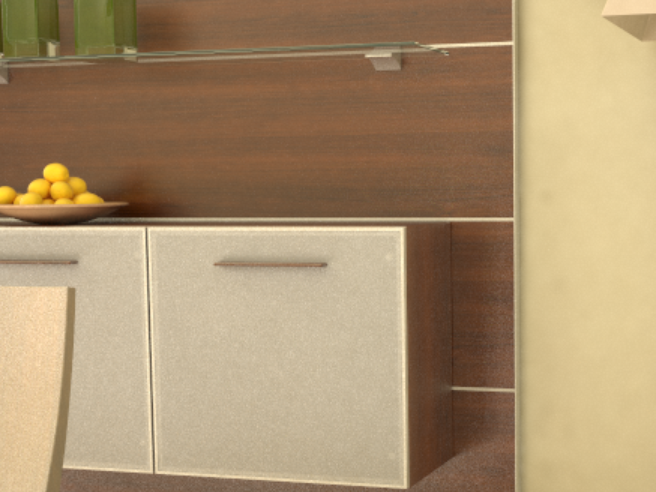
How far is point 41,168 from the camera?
11.7 feet

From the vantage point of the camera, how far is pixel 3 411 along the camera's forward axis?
5.13ft

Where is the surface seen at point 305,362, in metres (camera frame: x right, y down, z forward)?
(-0.05, 0.26, 2.93)

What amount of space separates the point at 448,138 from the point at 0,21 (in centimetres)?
118

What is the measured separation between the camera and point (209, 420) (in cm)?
303

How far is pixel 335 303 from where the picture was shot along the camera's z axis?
9.51ft

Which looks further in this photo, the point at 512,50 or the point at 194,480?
the point at 194,480

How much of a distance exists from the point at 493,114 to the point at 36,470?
5.95 ft

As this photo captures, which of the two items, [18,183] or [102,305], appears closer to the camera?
[102,305]

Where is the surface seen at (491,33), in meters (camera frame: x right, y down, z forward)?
(0.38, -0.49, 3.09)

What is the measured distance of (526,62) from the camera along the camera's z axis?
10.2ft

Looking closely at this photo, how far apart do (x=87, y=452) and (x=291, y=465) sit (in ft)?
1.69

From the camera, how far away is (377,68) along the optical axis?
10.5 feet

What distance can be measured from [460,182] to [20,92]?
3.98ft

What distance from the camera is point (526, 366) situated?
10.3 ft

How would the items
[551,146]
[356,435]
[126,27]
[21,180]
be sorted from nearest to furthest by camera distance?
[356,435] → [551,146] → [126,27] → [21,180]

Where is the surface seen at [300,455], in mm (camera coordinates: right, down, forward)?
(-59, 464, 2949)

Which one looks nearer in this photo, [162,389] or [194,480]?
[162,389]

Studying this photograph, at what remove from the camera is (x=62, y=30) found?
3.52 meters

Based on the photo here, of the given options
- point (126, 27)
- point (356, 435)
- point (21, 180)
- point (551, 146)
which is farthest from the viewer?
point (21, 180)

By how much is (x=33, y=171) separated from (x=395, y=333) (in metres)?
1.22

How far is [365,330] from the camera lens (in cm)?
288

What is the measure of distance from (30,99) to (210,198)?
22.5 inches
